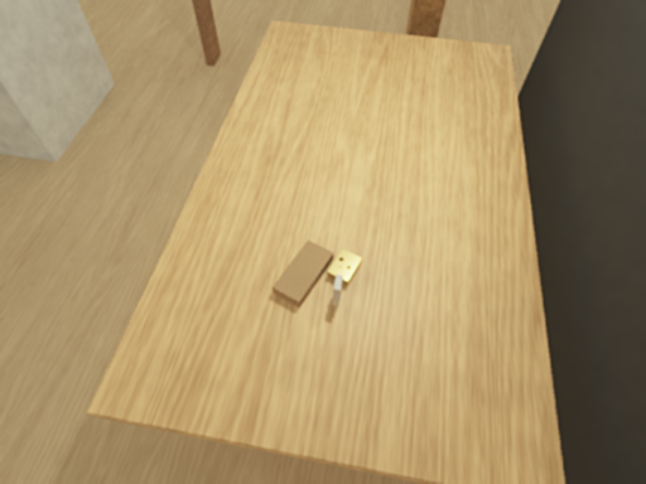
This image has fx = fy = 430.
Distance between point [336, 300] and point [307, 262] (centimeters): 11cm
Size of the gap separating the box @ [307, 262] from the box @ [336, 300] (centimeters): 4cm
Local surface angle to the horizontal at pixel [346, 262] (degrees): 3°
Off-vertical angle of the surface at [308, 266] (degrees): 90°
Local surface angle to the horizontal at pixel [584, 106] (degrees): 90°
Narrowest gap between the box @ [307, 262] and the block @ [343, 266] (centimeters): 1cm
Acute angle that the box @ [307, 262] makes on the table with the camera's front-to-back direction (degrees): 30°
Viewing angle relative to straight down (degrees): 35°
